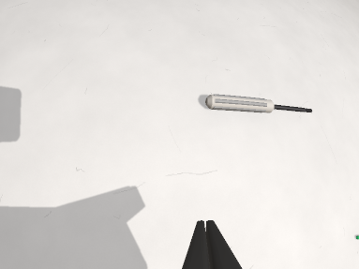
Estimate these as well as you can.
The z-distance from the camera to the screwdriver @ <247, 104> is 19.0 cm.
Measured in 3D, the distance from the screwdriver @ <247, 104> to the spot at <106, 240> is 14.8 cm.
The distance of the spot at <231, 12> from the spot at <201, 107> is about 14.9 cm.
Comparing how far the spot at <231, 12> and the spot at <277, 251> are from the camera, the nearer is the spot at <277, 251>.
